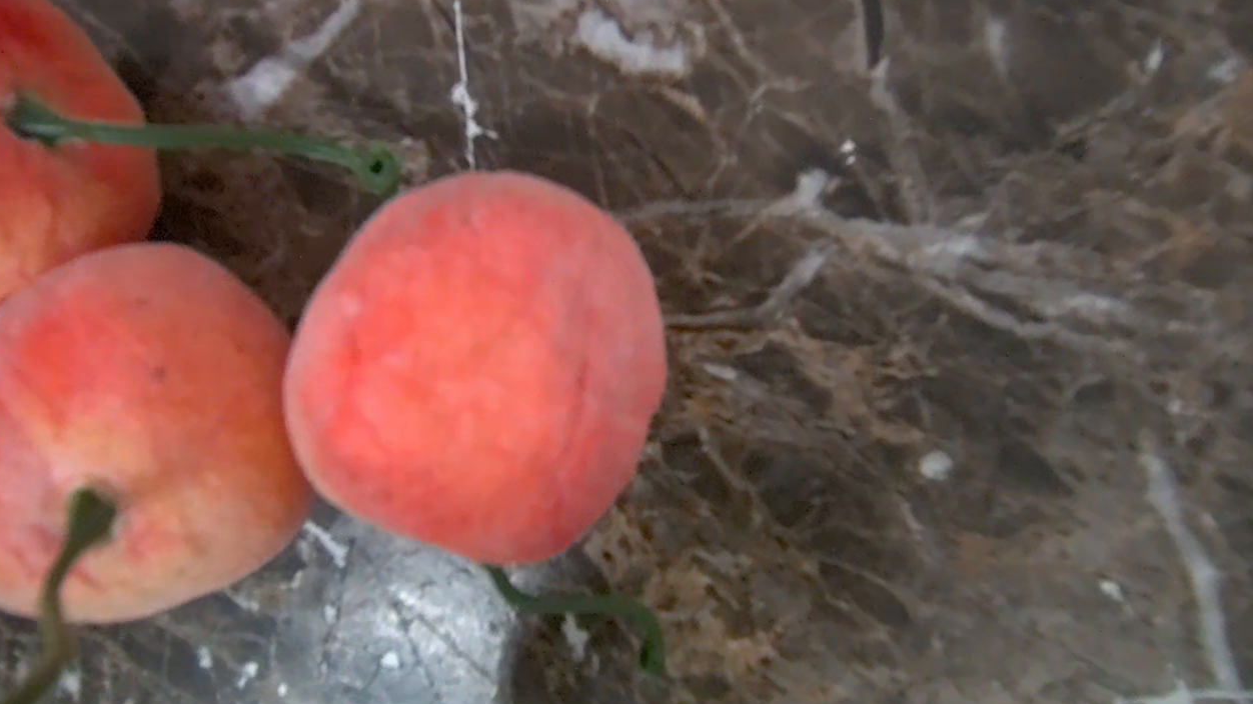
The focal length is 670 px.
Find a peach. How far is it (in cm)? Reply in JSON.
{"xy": [476, 362], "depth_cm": 5.9}
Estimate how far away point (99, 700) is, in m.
0.112
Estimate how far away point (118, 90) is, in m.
0.087
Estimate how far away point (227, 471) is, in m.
0.075
